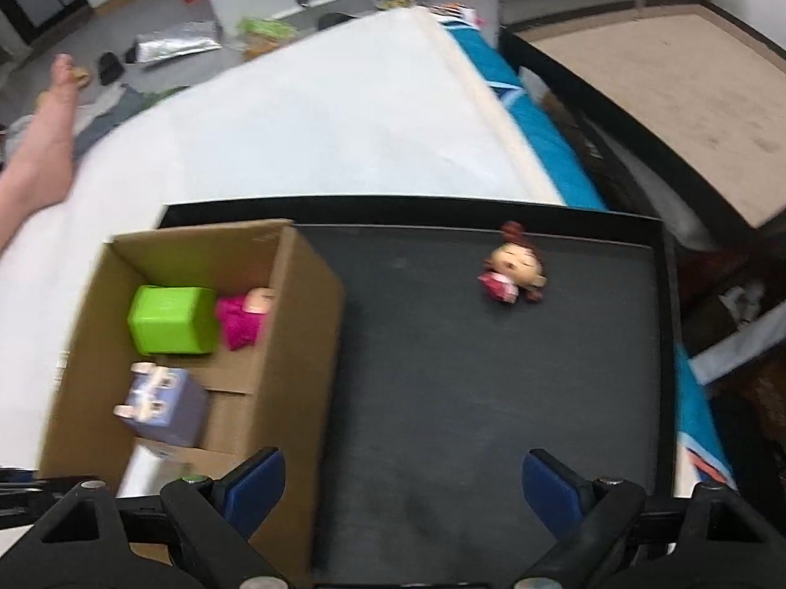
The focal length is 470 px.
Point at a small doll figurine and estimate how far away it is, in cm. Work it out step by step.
Position in the image: (512, 267)
Opposite edges: (505, 302), (527, 239)
Size in pixels = √((527 - 505)² + (302 - 239)²) = 67 px
Real size ≈ 4.6 cm
Distance = focal length · real size / size in pixels = 470 · 4.6 / 67 = 32.3 cm
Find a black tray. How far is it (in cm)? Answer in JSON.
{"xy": [450, 383], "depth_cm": 31.1}
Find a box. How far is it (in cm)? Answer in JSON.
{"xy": [269, 392], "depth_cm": 22.9}
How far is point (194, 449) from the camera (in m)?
0.309
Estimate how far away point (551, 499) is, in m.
0.108
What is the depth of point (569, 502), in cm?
9.7
